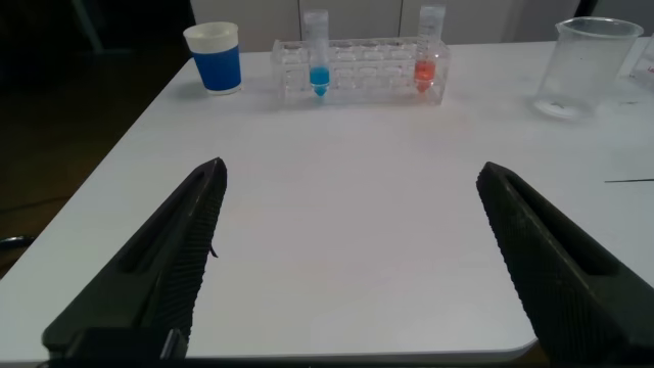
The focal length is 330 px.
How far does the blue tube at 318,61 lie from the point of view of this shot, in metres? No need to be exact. 0.44 metres
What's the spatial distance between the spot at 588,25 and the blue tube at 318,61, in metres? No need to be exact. 0.34 metres
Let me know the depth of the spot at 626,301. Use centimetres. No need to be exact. 6 centimetres
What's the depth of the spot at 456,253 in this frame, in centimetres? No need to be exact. 28 centimetres
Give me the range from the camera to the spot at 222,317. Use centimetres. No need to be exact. 24 centimetres
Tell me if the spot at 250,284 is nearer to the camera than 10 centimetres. No
